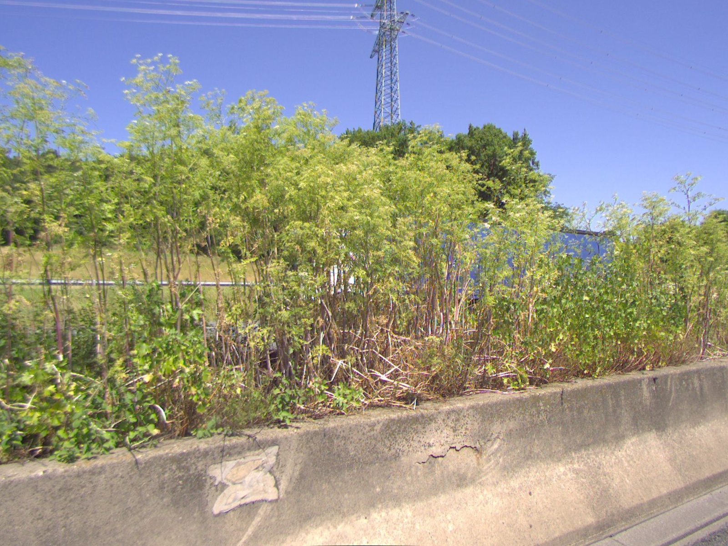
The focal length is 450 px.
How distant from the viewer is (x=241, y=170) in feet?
8.95

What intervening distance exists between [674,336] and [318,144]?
3.43 m

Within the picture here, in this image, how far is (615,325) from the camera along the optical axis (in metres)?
3.35

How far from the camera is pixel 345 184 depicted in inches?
105

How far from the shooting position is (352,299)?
8.22 feet

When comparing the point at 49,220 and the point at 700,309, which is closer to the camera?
the point at 49,220

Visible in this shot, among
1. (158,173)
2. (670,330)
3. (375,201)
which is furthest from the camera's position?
(670,330)

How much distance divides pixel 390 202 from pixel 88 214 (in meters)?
1.97

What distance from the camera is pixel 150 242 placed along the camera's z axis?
235 cm

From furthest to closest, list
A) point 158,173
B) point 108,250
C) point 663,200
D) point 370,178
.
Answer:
1. point 663,200
2. point 370,178
3. point 108,250
4. point 158,173

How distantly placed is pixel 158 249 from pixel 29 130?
74 cm

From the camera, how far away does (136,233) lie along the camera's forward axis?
2.04 m

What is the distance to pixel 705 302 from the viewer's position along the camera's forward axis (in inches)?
163

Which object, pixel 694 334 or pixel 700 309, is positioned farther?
pixel 700 309

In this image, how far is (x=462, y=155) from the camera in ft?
11.9

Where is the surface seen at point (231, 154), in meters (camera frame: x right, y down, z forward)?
(-0.80, -0.69, 2.72)

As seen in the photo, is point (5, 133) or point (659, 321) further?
point (659, 321)

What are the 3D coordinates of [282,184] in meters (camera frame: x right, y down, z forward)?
(-0.44, -0.47, 2.44)

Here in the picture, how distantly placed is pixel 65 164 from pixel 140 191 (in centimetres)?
31

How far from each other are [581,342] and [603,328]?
1.02 feet

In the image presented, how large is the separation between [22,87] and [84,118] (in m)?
0.36

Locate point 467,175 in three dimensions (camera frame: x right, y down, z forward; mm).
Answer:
(732, -666, 3185)

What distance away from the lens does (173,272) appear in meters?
2.25
